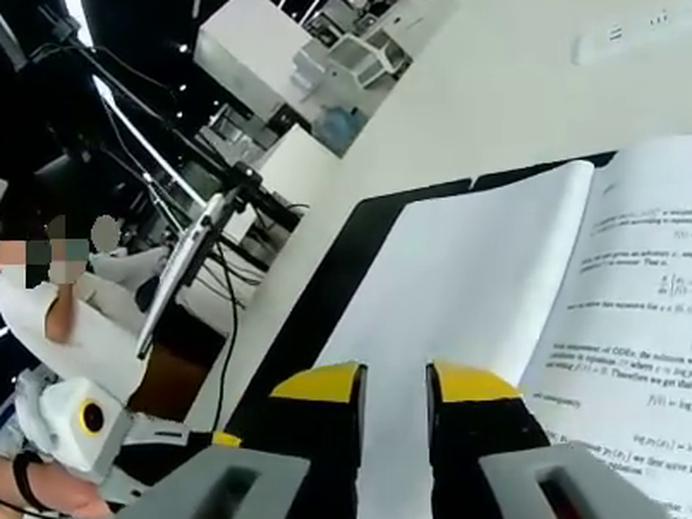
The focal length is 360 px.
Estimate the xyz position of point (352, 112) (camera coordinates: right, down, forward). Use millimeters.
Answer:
(54, -1586, 3705)

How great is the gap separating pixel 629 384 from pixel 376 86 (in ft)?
11.061

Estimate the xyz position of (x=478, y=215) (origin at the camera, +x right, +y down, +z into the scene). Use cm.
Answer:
(8.3, -2.6, 21.5)

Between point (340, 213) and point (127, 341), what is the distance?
1.161 metres

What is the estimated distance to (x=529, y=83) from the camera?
0.257 m

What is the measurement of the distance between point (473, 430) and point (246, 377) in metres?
0.351

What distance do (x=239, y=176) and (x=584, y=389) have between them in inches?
22.68

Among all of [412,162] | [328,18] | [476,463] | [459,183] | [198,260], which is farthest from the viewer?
[328,18]

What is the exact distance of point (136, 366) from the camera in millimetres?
1163

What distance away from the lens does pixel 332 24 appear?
13.974ft

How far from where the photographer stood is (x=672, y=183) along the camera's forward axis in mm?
99

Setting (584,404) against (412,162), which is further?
(412,162)

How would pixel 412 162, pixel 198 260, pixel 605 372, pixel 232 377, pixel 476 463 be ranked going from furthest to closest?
1. pixel 198 260
2. pixel 232 377
3. pixel 412 162
4. pixel 605 372
5. pixel 476 463

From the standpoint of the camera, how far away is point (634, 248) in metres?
0.106

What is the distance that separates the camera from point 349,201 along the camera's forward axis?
1.471ft

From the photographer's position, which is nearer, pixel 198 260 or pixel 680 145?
pixel 680 145

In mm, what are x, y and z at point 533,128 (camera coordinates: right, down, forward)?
(133, -92, 221)

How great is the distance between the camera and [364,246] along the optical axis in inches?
13.21

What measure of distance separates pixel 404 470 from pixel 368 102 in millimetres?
3552

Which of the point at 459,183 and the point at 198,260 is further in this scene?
the point at 198,260

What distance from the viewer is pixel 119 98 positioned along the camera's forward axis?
41.0 cm

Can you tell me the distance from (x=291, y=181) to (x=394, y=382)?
1.796 m

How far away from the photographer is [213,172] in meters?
0.557
